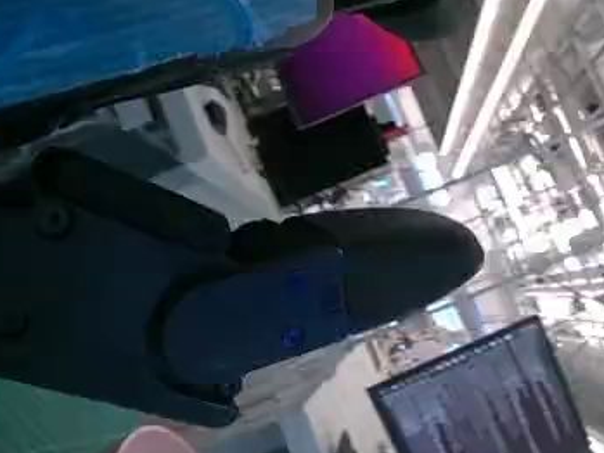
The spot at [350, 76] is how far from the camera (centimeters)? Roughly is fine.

175

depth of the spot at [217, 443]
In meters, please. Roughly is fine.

1.19

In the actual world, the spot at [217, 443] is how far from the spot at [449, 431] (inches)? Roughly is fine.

17

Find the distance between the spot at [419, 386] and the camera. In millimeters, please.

1264

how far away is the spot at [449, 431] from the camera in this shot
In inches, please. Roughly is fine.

50

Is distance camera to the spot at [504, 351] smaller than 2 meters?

Yes.

